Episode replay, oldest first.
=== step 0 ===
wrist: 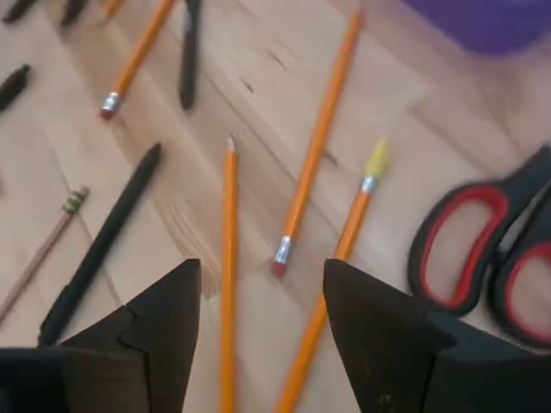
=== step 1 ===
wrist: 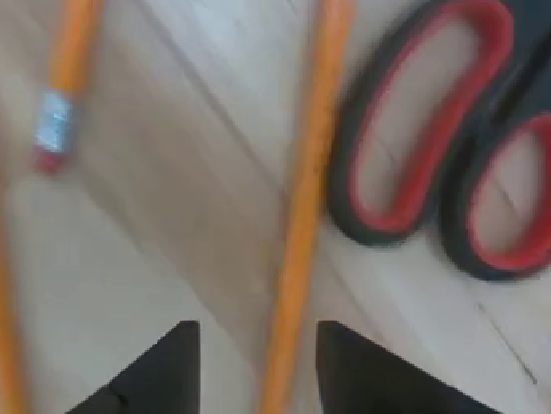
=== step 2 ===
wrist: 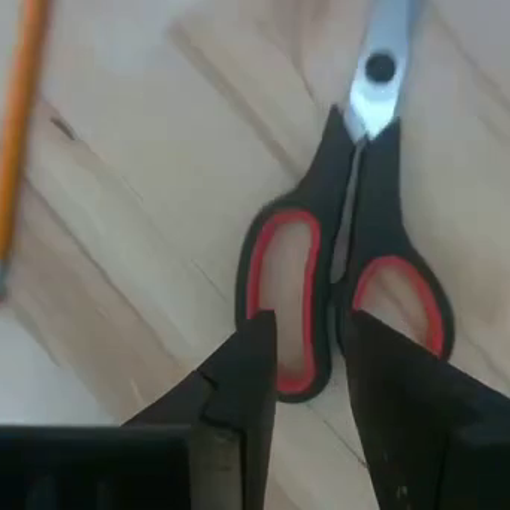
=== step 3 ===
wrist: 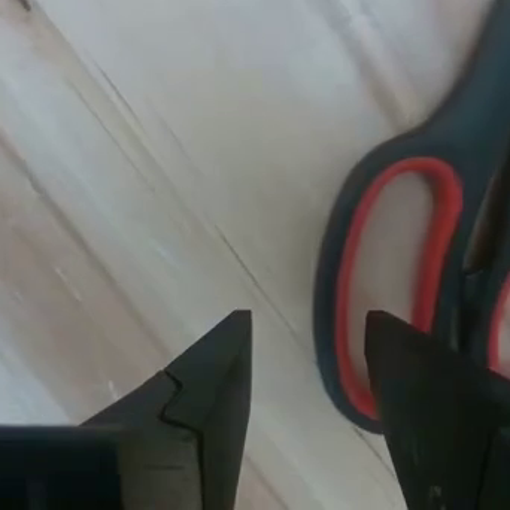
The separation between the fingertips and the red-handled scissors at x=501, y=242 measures 4.8 centimetres.
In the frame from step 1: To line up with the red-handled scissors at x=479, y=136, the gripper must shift right.
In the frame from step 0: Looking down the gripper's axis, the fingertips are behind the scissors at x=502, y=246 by 6.0 centimetres.
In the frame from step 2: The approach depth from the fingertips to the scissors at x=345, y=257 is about 6.0 centimetres.
